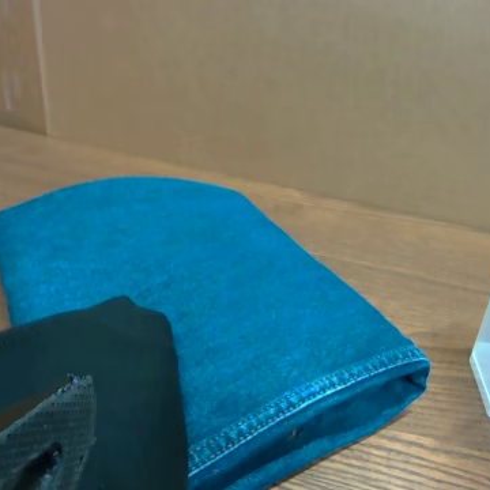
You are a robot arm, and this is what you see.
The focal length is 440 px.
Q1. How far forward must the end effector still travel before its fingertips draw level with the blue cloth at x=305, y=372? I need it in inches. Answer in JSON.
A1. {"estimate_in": 5.0}

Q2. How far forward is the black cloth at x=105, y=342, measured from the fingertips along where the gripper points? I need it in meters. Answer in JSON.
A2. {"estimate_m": 0.096}

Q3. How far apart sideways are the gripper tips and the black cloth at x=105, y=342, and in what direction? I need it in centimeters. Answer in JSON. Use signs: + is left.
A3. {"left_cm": 9.4}

